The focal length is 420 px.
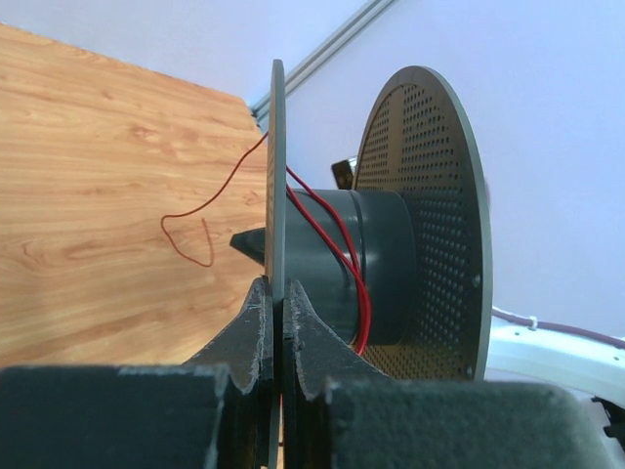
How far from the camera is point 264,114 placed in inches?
40.92

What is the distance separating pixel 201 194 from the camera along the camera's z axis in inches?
26.97

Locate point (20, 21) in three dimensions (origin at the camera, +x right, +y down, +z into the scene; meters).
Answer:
(-0.396, -0.290, 0.543)

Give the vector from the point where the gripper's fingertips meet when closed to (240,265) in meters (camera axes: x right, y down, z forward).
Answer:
(-0.105, 0.031, 0.527)

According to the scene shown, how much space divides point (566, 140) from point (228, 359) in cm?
84.5

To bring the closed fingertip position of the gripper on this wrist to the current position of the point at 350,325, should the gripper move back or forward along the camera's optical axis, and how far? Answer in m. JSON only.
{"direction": "forward", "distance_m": 0.030}

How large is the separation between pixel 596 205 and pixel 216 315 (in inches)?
26.01

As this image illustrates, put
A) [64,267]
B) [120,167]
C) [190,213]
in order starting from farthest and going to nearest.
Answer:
[190,213] → [120,167] → [64,267]

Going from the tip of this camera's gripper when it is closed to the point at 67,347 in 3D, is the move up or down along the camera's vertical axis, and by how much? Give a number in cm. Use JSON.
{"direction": "down", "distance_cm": 9.3}

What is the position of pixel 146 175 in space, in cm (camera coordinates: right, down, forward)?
(-24.4, -8.7, 60.6)

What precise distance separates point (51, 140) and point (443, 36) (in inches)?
28.68

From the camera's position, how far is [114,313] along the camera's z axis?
1.497 feet

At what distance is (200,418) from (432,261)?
5.53 inches

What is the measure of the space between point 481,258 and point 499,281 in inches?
30.23

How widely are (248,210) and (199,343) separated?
304 millimetres

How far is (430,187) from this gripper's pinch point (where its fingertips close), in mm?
69

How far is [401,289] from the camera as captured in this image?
6.88 inches

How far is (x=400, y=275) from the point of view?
0.575 ft

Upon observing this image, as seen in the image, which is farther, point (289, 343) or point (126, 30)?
point (126, 30)

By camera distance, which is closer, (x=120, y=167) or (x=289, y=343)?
(x=289, y=343)

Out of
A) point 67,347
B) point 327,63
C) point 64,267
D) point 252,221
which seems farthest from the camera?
point 327,63

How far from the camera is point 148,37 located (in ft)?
2.246

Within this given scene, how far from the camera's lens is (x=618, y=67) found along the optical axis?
0.722 m

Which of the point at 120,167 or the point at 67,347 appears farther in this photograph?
the point at 120,167

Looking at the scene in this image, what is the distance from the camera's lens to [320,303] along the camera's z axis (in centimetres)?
17.5

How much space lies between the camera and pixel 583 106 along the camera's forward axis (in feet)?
2.456

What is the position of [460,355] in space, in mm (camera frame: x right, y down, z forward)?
(48, 39, 139)
